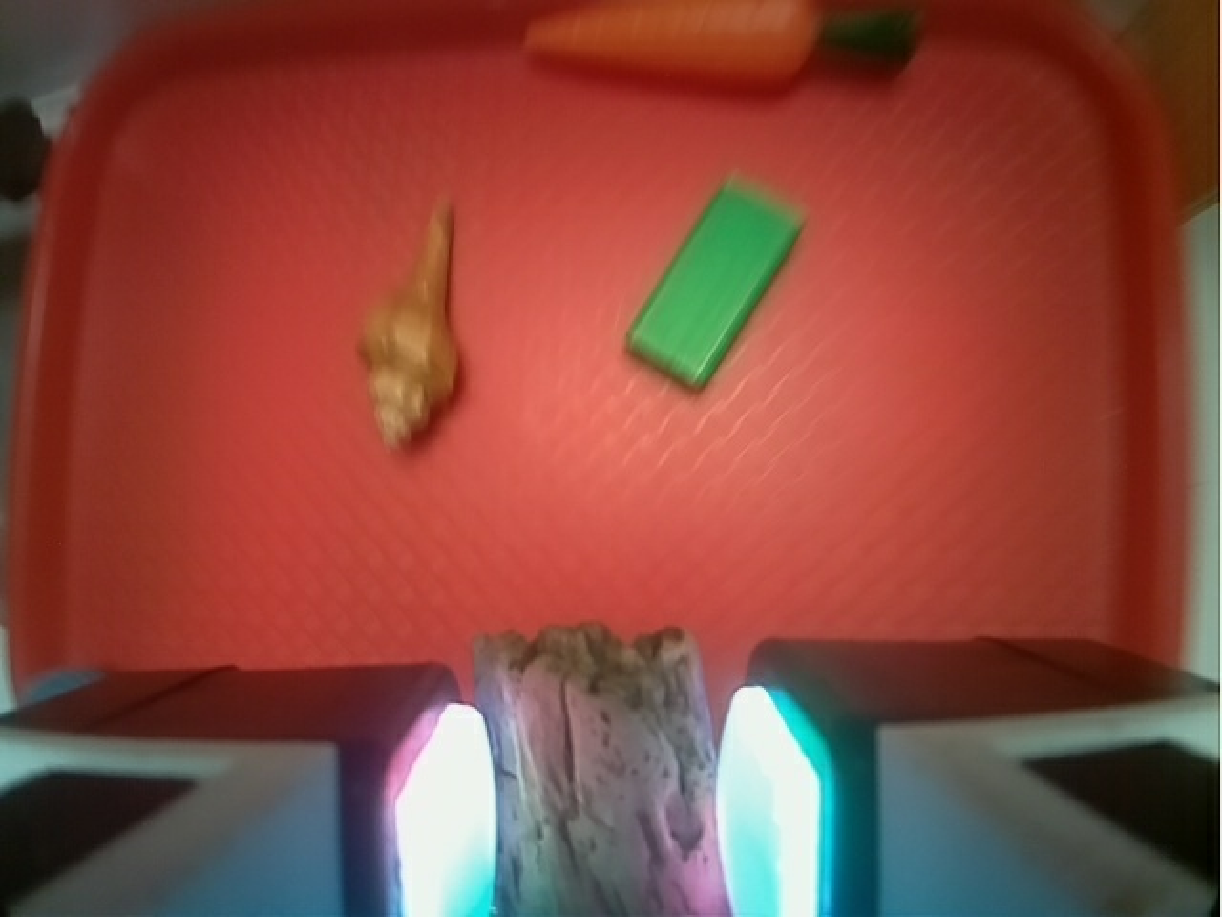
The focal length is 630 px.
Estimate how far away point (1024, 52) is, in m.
0.20
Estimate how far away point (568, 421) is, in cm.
21.3
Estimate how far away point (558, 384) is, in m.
0.21
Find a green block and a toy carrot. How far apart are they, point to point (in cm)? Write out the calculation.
Green block: pixel (732, 256), depth ≈ 19.5 cm
Toy carrot: pixel (739, 42), depth ≈ 19.8 cm
Gap in the image plane ≈ 7.3 cm
Depth gap = 19.8 - 19.5 = 0.3 cm
Distance = √(gap in the image plane² + depth gap²) = √(7.3² + 0.3²) = 7.3 cm
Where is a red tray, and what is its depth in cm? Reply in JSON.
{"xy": [930, 447], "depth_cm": 19.7}
